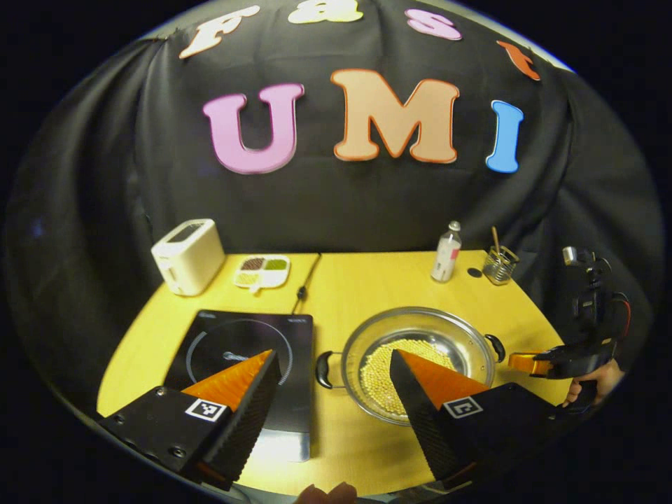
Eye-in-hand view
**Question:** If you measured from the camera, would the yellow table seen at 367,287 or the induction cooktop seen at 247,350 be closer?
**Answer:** induction cooktop

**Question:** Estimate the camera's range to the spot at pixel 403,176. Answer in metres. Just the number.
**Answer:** 0.547

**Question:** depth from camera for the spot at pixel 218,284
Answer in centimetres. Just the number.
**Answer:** 57.3

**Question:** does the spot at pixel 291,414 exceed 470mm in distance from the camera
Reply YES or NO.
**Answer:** NO

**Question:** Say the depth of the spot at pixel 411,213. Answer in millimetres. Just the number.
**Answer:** 617

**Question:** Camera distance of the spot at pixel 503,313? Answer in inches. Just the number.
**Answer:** 17.6

